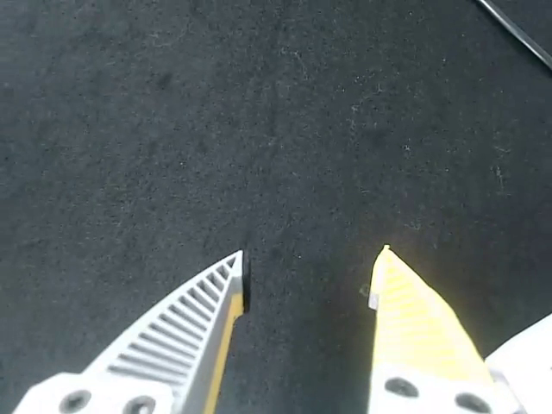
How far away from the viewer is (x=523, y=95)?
206 millimetres

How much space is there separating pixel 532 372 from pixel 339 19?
0.194 meters

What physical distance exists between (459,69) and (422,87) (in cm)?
2.4

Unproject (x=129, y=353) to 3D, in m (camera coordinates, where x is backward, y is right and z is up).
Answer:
(-0.085, -0.029, -0.032)

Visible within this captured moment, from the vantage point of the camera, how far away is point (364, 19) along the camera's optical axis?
0.224m

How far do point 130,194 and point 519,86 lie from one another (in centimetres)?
20.8

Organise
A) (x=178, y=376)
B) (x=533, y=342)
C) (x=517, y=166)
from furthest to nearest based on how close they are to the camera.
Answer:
(x=517, y=166)
(x=533, y=342)
(x=178, y=376)

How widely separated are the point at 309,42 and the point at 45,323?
0.193m

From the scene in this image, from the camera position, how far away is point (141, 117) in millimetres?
206

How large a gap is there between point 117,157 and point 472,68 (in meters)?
0.192

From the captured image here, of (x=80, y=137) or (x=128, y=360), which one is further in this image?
(x=80, y=137)

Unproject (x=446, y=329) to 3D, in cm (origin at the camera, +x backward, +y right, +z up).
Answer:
(-9.1, 4.2, -2.9)

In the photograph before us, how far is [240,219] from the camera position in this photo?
0.187 metres

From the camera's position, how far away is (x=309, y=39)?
0.721 ft

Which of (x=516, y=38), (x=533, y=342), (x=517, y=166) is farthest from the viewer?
(x=516, y=38)

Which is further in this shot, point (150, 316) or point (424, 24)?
point (424, 24)

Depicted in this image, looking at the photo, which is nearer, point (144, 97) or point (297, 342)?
point (297, 342)

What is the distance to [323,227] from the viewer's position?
18.5 cm

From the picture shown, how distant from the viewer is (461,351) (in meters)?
0.085

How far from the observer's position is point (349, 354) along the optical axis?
6.59 inches

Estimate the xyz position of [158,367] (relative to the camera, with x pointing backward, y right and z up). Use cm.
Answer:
(-8.2, -2.2, -3.4)

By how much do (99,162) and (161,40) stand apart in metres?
0.079

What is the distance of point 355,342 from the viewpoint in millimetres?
169
